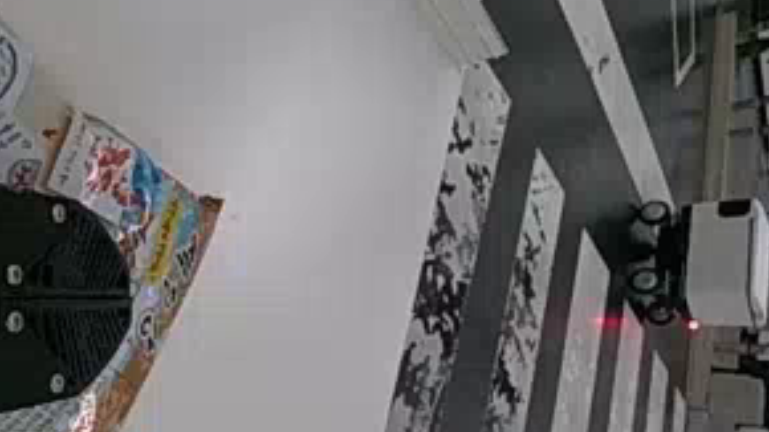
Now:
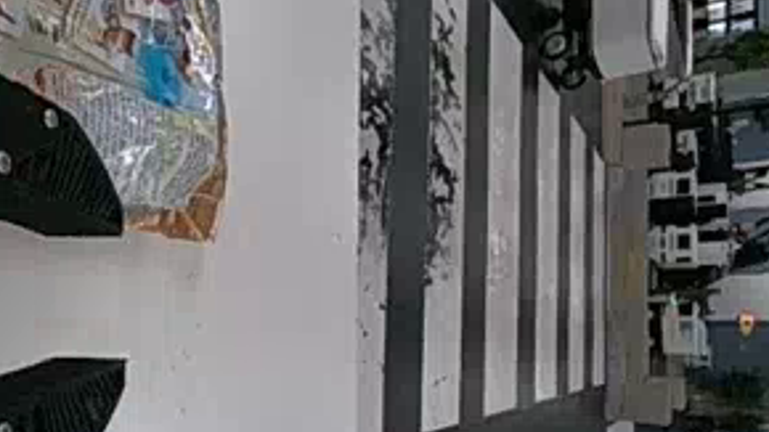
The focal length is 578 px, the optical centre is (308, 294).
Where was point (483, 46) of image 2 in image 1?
[570, 272]
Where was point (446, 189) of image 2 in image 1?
[507, 409]
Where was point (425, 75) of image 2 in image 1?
[504, 289]
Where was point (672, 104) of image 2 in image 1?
[767, 358]
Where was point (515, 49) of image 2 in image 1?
[602, 278]
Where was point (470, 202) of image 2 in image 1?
[532, 427]
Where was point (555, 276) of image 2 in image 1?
out of view
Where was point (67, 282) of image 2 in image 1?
out of view
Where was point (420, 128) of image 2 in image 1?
[487, 344]
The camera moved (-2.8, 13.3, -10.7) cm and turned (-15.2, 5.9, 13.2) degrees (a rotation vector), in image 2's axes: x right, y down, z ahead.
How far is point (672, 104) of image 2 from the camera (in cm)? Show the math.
In image 1: (767, 358)
Lens distortion: small
With the camera's turn undone = (767, 358) rotated by (15.2, -5.9, -13.2) degrees = (674, 110)
Parallax in y = 110 - 104 = 6 px, too small to triangulate
Depth by eye ~ 689.7 cm
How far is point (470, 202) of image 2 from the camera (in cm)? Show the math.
In image 1: (532, 427)
Lens distortion: small
With the camera's turn undone = (532, 427) rotated by (15.2, -5.9, -13.2) degrees = (469, 226)
Parallax in y = 226 - 202 = 24 px
Pixels from centre = 226 - 294 = -68 px
Depth = (focal length * move down - pixels from centre * move ahead) / parallax = (578 * 13.3 - (-68) * (-10.7)) / 24 = (7687.4 - 727.6) / 24 = 6959.8 / 24 = 290.0 cm
